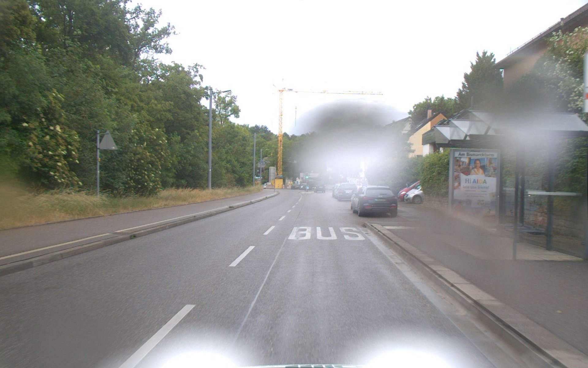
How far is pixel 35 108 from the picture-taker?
17827 millimetres

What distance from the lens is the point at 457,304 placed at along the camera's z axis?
249 inches

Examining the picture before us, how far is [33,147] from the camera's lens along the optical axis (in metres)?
17.3

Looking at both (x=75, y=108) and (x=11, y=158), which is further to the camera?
(x=75, y=108)

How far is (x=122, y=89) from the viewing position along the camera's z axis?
31.9 meters

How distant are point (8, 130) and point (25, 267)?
10.8 metres

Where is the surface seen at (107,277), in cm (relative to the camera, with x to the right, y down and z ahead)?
(-297, 142, 768)

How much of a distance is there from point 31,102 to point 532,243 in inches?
645

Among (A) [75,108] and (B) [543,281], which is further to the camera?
(A) [75,108]

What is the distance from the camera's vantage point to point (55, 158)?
18074mm

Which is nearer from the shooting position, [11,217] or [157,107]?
[11,217]

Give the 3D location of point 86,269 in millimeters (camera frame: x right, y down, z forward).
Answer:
(-3570, 1423, 8333)

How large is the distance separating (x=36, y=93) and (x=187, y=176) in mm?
23551

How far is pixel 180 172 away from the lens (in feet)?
136

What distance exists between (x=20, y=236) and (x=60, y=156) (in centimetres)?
740

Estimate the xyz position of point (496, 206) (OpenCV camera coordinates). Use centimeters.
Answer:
(545, 67, 1363)

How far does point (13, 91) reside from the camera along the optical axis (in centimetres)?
1674

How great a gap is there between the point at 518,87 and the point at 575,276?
9401mm

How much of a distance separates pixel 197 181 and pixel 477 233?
31.3m

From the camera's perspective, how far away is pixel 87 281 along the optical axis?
23.6 ft

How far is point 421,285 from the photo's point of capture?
7500 mm

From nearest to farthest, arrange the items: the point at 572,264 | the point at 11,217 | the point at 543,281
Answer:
1. the point at 543,281
2. the point at 572,264
3. the point at 11,217

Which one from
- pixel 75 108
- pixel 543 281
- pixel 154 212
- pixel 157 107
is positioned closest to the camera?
pixel 543 281
